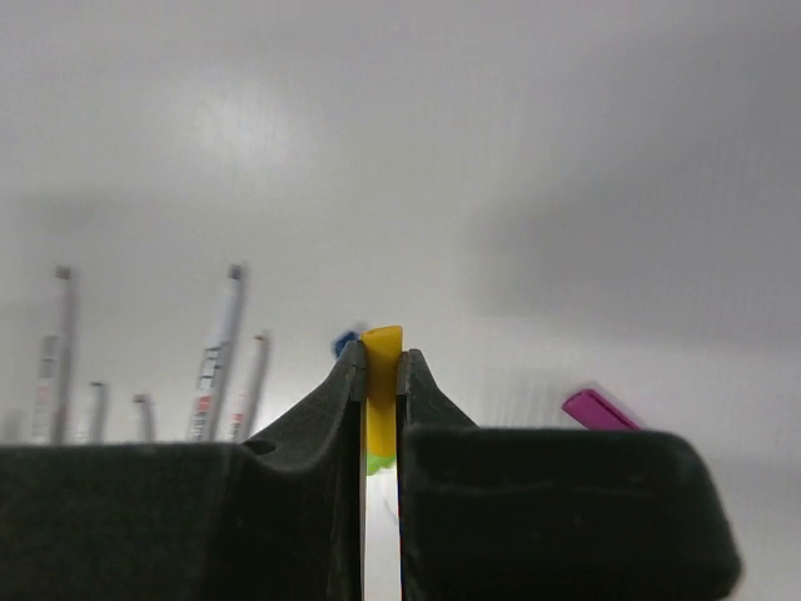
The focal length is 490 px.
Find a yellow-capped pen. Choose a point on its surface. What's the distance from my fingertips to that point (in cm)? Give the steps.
Where the fingertips would meet: pixel (399, 352), depth: about 14.9 cm
Yellow-capped pen: pixel (382, 341), depth: about 14.1 cm
Ahead = object depth - fingertip depth = 14.1 - 14.9 = -0.8 cm
Right of the fingertips: about -0.5 cm
Down from the fingertips: about -0.4 cm
Total distance = sqrt(ahead^2 + right^2 + down^2) = sqrt((-0.8)^2 + (-0.5)^2 + (-0.4)^2) = 1.0 cm
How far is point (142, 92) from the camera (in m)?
0.251
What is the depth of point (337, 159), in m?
0.231
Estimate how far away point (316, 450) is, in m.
0.073
